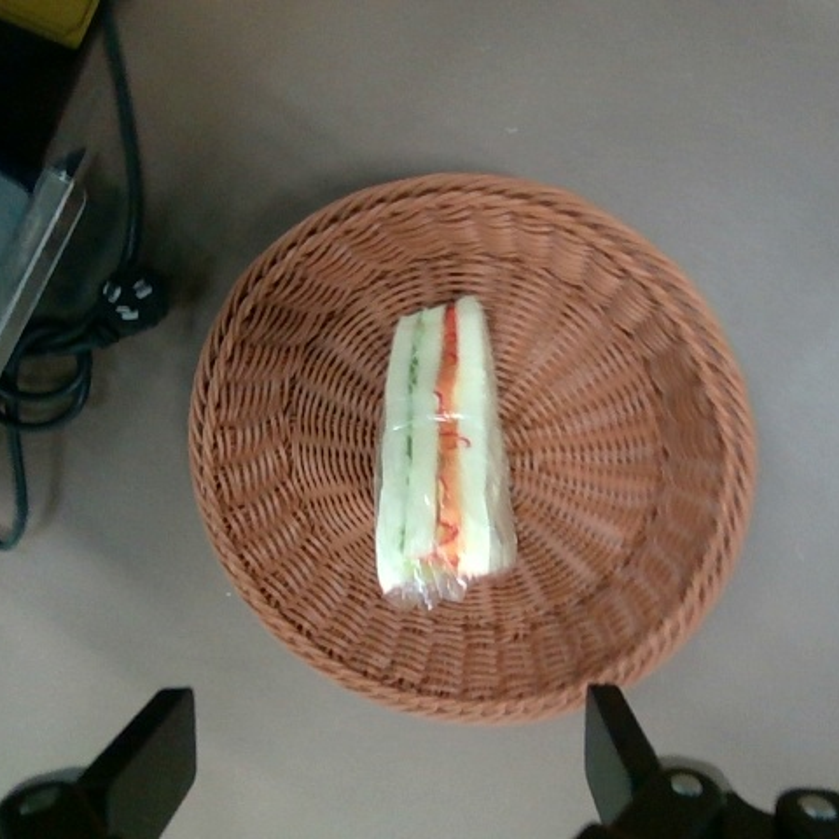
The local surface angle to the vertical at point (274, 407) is 33 deg.
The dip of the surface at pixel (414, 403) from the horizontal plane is 51 deg.
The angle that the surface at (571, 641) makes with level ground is 60 deg.
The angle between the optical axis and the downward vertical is 19 deg.
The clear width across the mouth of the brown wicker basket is 27.2 cm.
